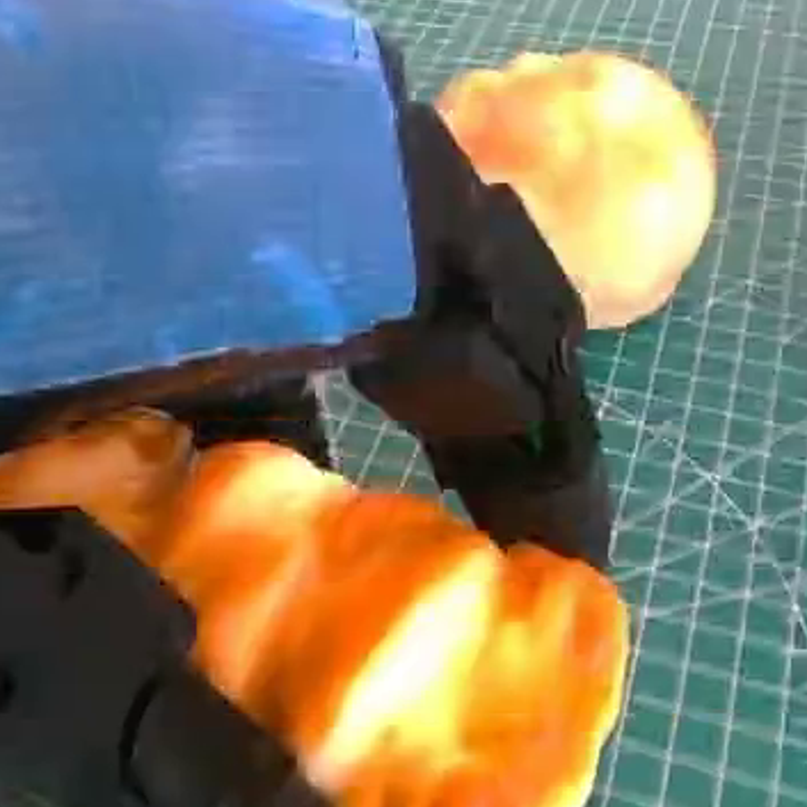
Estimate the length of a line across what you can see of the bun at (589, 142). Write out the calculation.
True size ≈ 6.6 cm
Edge pixels: (526, 54), (682, 271)
Apparent size = √((682 - 526)² + (271 - 54)²) = 267 px
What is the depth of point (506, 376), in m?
0.12
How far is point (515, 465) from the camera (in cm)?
12.8
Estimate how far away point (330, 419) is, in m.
0.21
